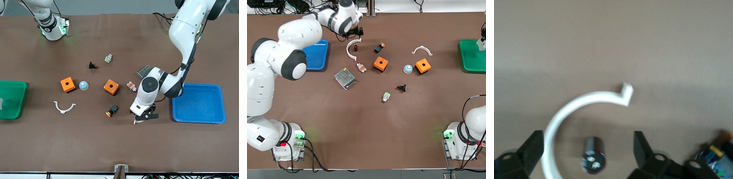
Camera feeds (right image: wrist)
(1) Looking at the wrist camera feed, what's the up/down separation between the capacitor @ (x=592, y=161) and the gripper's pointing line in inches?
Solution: Down: 1.3 inches
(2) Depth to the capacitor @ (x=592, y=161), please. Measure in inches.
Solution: 7.3 inches
